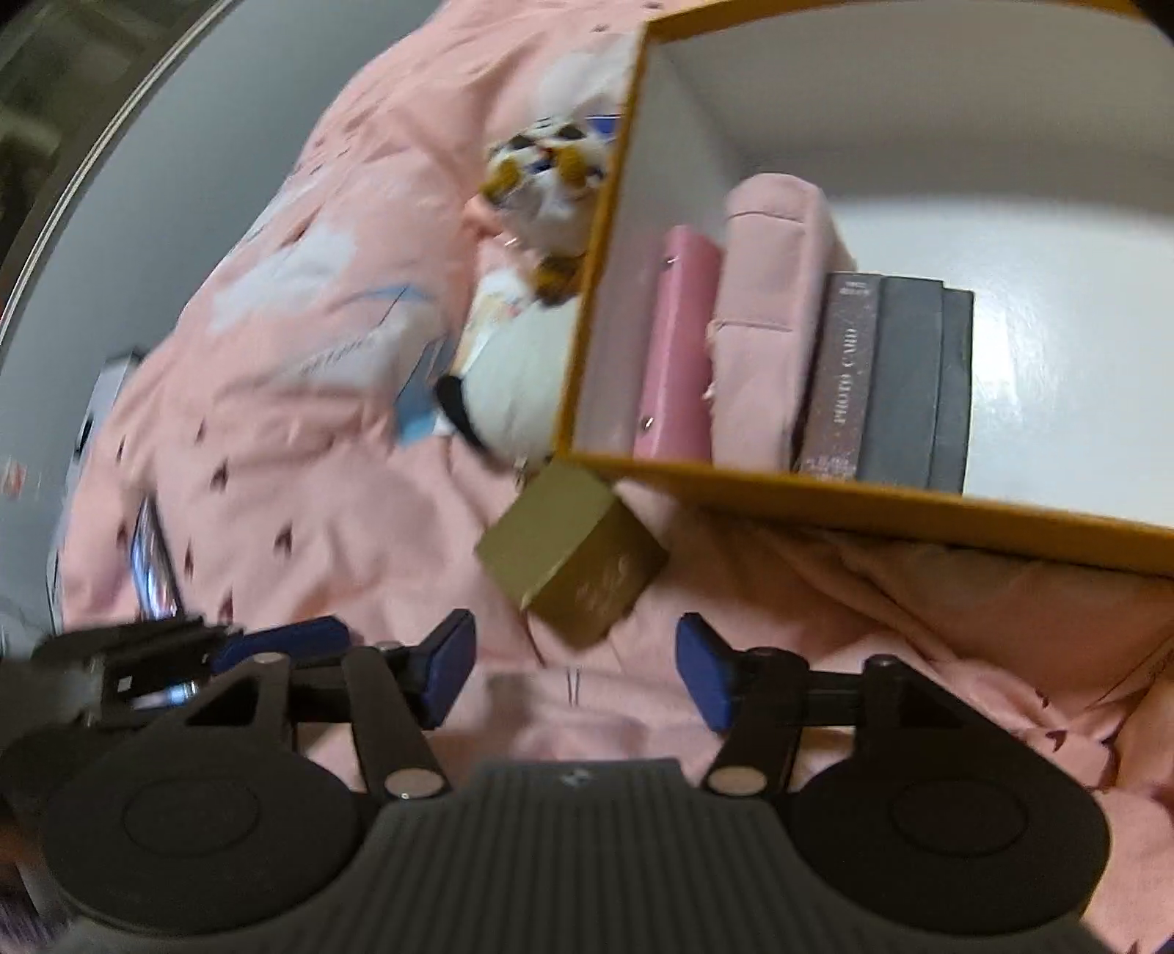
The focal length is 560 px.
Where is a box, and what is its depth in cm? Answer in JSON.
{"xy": [572, 558], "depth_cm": 22.1}
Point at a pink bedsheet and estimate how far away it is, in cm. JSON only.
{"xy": [291, 508], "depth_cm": 26.4}
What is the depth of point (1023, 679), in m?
0.154
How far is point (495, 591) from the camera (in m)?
0.262
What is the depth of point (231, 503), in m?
0.254
